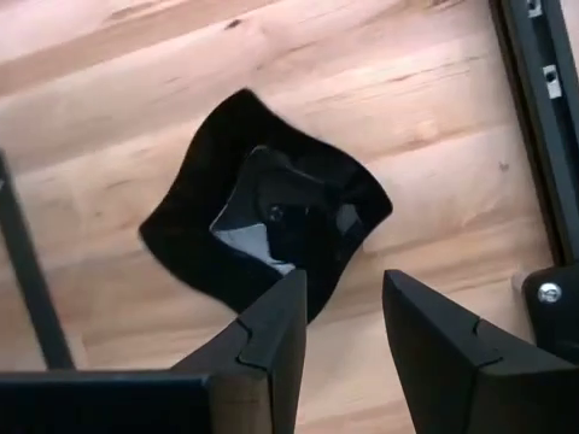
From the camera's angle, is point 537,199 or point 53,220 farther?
point 53,220

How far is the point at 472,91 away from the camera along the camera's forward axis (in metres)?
0.19

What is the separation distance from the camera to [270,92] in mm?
203

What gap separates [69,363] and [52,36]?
184 millimetres

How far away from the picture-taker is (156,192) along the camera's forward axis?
0.713ft

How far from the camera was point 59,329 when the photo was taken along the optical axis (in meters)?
0.23

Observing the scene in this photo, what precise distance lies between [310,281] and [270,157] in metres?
0.07

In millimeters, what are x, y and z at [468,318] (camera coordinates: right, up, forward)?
(34, -19, 72)

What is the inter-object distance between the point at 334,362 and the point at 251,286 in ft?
0.20

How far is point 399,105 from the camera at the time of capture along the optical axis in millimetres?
194

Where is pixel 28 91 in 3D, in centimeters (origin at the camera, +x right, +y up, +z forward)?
(-14.5, 7.0, 22.4)

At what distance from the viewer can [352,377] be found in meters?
0.21

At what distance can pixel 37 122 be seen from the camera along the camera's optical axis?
225 millimetres

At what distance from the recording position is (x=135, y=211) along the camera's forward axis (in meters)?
0.22

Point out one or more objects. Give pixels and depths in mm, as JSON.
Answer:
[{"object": "wavy-edged plate", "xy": [263, 223], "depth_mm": 207}, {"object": "rack leg", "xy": [17, 254], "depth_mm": 233}]

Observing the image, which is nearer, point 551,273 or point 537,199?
point 551,273

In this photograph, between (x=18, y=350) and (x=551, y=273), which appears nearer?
(x=551, y=273)

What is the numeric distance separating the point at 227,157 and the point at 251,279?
0.07 metres
